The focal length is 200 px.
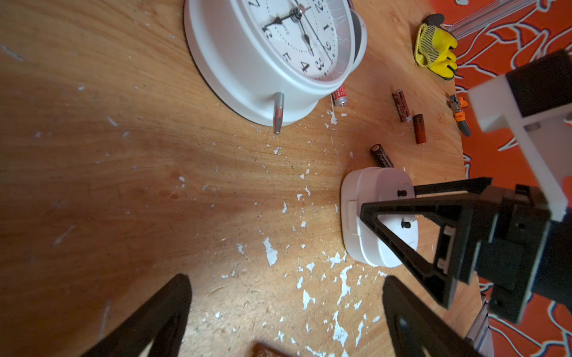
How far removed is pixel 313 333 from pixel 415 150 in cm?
31.1

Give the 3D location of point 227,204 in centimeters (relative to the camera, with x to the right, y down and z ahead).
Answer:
(-4.1, 2.0, 13.4)

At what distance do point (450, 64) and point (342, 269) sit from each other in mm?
542

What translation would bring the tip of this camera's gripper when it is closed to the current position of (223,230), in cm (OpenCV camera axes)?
(-4.3, -1.5, 3.5)

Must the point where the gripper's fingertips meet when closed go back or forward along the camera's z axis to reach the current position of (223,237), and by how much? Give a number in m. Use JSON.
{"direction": "forward", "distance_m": 0.034}

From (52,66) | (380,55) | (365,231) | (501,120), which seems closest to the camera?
(52,66)

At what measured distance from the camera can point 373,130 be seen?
264 mm

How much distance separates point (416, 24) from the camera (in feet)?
1.372

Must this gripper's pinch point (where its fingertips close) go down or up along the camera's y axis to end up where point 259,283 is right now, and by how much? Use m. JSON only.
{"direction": "down", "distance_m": 0.023}

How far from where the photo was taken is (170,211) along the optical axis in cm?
11.3

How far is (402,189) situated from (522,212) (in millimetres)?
87

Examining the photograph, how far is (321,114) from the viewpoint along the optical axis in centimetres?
20.2

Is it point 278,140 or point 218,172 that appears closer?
point 218,172

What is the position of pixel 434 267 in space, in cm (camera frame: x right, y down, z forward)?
(10.0, 6.1, 13.8)

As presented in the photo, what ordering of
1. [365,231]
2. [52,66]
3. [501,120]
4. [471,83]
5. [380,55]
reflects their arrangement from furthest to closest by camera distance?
[471,83] > [380,55] > [365,231] > [501,120] > [52,66]

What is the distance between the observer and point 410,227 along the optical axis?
0.212m

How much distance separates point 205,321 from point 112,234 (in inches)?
2.69

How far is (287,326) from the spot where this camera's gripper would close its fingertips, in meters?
0.083

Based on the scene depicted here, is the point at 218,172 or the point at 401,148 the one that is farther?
the point at 401,148

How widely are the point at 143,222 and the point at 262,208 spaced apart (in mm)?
72

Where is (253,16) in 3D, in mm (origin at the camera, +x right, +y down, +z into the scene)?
(-18, -72, 99)

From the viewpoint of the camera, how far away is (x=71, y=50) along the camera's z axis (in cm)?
9.5

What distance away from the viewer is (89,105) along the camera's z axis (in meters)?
0.097

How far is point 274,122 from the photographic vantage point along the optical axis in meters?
0.121

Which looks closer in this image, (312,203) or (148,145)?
(148,145)

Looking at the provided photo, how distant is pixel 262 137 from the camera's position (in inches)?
6.14

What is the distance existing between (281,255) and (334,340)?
9.7 centimetres
